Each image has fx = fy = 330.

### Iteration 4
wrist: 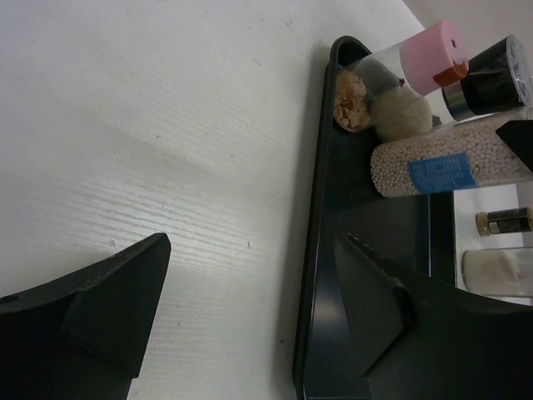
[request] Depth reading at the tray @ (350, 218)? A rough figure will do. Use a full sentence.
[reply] Relative to the camera, the tray @ (350, 218) sits at a depth of 31 centimetres.

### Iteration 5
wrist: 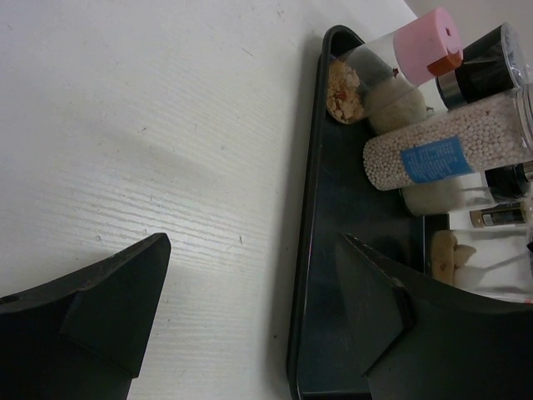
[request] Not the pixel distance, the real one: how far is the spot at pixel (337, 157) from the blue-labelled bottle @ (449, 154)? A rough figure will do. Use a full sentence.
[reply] Measured in 3D, the distance from the spot at pixel (337, 157) to the blue-labelled bottle @ (449, 154) is 9 centimetres.
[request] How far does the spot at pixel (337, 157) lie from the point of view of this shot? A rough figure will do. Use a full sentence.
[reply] The range from the camera to the spot at pixel (337, 157) is 31 centimetres.
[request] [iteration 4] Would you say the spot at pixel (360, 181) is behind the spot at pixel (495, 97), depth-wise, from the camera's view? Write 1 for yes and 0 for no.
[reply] 1

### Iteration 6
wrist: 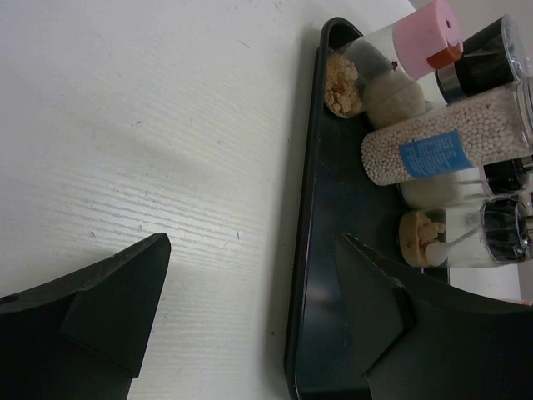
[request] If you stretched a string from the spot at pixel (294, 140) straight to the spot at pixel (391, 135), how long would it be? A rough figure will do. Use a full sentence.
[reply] Measured point to point, the spot at pixel (294, 140) and the spot at pixel (391, 135) are 11 centimetres apart.
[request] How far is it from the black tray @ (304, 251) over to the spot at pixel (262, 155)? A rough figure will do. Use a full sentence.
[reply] The spot at pixel (262, 155) lies at a distance from the black tray @ (304, 251) of about 8 centimetres.

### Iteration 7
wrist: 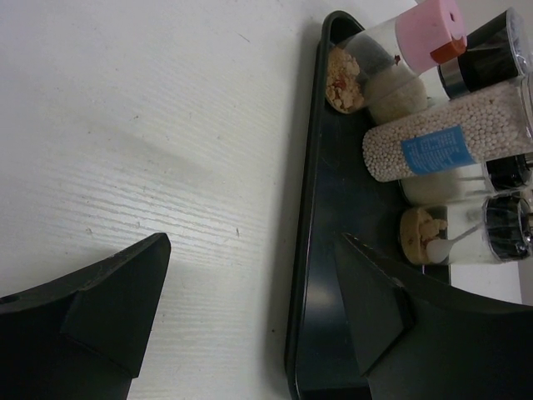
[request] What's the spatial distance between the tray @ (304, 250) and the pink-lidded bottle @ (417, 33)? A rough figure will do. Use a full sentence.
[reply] Measured point to point, the tray @ (304, 250) and the pink-lidded bottle @ (417, 33) are 18 centimetres apart.
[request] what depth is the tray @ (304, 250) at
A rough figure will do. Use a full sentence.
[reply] Seen from the camera, the tray @ (304, 250) lies at a depth of 23 centimetres.
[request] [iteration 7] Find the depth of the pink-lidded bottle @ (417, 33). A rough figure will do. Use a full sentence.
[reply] From where the picture was taken, the pink-lidded bottle @ (417, 33) is about 23 centimetres away.
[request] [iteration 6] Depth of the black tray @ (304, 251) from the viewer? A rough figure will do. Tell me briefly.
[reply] The black tray @ (304, 251) is at a depth of 24 centimetres.
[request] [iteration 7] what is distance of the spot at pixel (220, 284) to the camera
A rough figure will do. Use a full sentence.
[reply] The camera sees the spot at pixel (220, 284) at a depth of 20 centimetres.
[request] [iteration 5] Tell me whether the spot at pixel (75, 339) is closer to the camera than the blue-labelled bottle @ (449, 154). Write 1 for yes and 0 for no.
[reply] 1
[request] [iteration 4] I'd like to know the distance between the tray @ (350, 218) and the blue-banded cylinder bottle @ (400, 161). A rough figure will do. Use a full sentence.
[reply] The direct distance between the tray @ (350, 218) and the blue-banded cylinder bottle @ (400, 161) works out to 8 centimetres.
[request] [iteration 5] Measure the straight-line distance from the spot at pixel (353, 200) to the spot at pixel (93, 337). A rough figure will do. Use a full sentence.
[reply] The spot at pixel (353, 200) and the spot at pixel (93, 337) are 27 centimetres apart.
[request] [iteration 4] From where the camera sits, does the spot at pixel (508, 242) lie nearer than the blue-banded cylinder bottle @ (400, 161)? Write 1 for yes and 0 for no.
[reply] 0
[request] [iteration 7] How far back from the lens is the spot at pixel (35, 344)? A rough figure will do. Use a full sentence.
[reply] The spot at pixel (35, 344) lies at roughly 6 centimetres from the camera.
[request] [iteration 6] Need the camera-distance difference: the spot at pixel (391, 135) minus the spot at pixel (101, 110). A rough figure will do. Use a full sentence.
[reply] The offset in depth of the spot at pixel (391, 135) relative to the spot at pixel (101, 110) is 13 centimetres.
